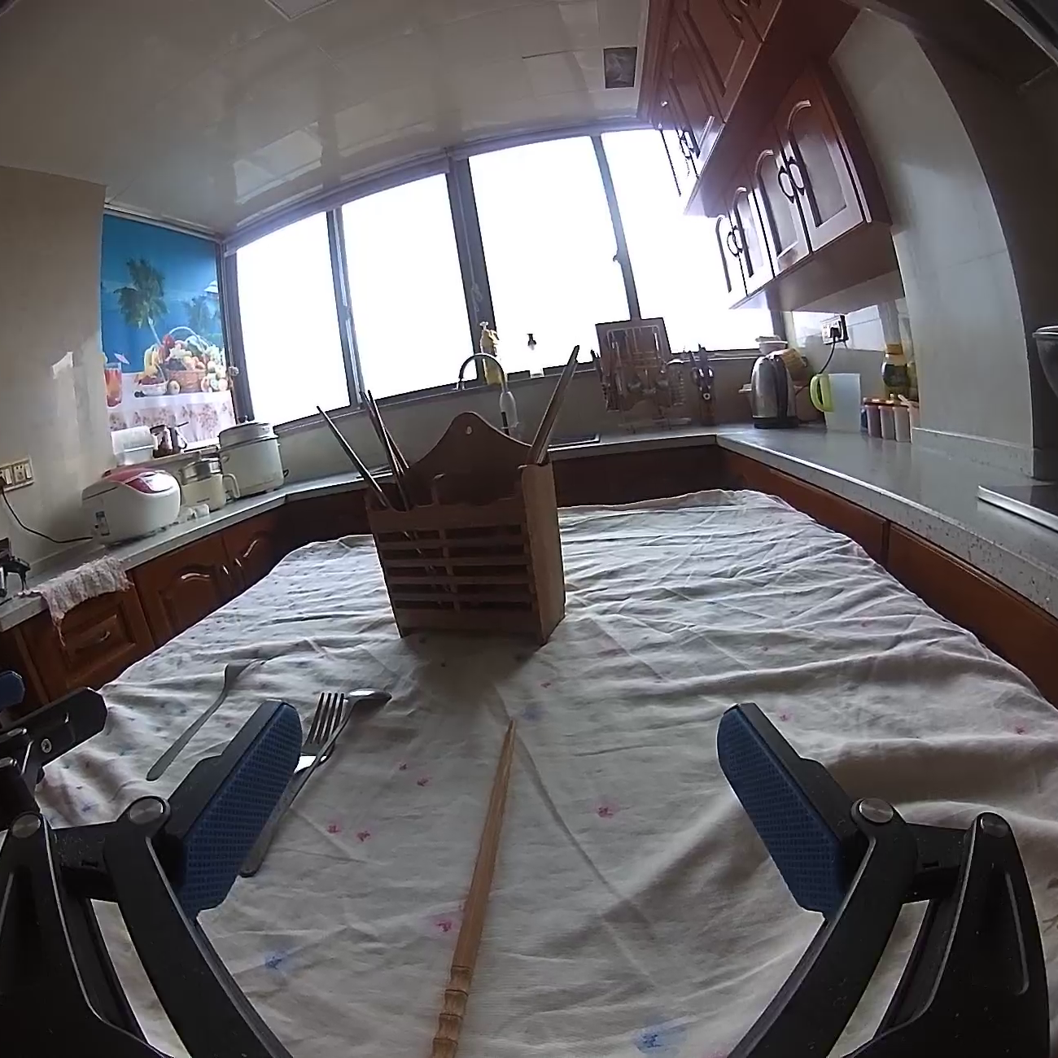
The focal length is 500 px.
Any idea how wide the slatted wooden utensil holder near (x=475, y=556) is?
(1) 10 cm
(2) 16 cm
=> 2
From where this photo was taken, how far away is the slatted wooden utensil holder near (x=475, y=556)?
(1) 19 cm
(2) 180 cm
(3) 40 cm
(4) 84 cm
=> 3
Nearer to camera: the wooden chopstick near (x=475, y=909), or the floral white cloth near (x=647, y=927)?
(1) the wooden chopstick
(2) the floral white cloth
=> 2
